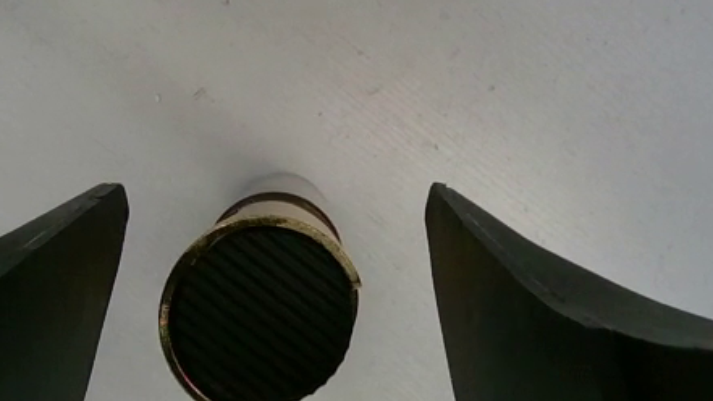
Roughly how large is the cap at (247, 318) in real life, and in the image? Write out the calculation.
Real size ≈ 4.3 cm
Edges: (174, 377), (342, 243)
Size in pixels = sqrt((342 - 174)^2 + (377 - 243)^2) = 215 px
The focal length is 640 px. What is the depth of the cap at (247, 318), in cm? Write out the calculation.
Distance = focal length * real size / size in pixels = 640 * 4.3 / 215 = 12.8 cm
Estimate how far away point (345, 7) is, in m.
0.301
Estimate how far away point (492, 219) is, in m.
0.123
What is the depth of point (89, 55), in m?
0.301
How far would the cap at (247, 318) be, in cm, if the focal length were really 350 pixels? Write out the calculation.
Distance = focal length * real size / size in pixels = 350 * 4.3 / 215 = 7.0 cm
